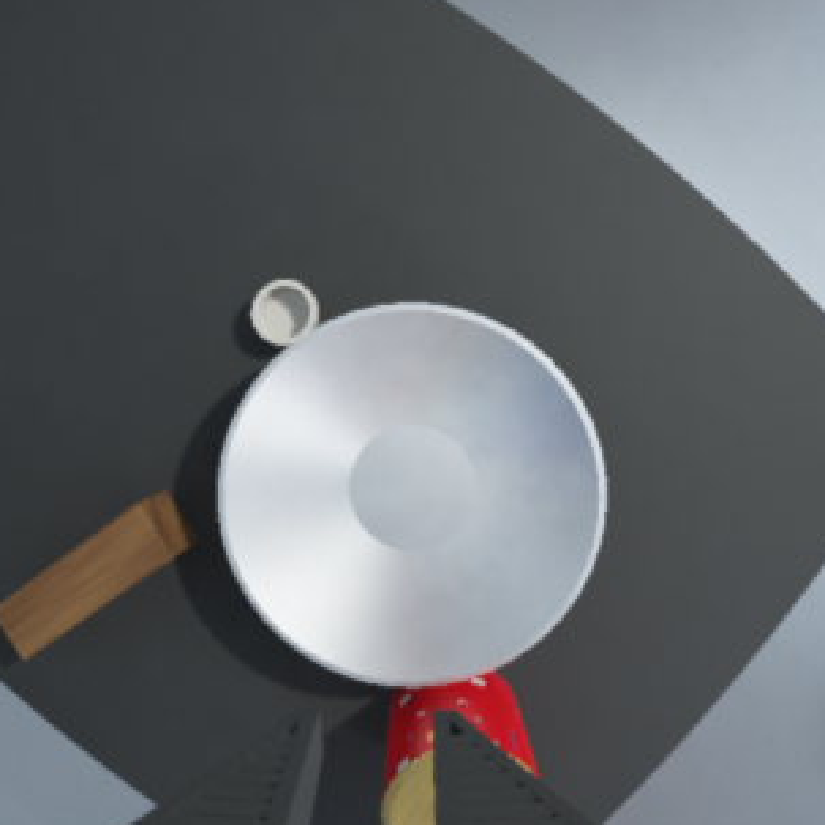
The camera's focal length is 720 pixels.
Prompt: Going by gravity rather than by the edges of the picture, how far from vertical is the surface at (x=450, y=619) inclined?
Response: 50°

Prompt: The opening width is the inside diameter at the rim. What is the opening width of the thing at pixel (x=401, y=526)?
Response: 18.1 centimetres

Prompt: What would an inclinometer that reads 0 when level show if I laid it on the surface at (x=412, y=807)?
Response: 0°

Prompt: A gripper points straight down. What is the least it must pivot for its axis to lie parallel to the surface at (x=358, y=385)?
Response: 50°

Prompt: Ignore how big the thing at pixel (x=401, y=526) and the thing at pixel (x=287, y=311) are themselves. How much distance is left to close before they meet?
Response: 2.7 centimetres

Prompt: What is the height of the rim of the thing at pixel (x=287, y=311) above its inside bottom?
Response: 1.6 centimetres

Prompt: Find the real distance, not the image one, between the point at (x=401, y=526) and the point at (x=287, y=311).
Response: 13.1 centimetres

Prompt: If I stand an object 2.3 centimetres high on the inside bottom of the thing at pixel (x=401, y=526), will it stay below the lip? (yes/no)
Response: yes

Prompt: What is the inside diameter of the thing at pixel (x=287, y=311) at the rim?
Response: 2.8 centimetres

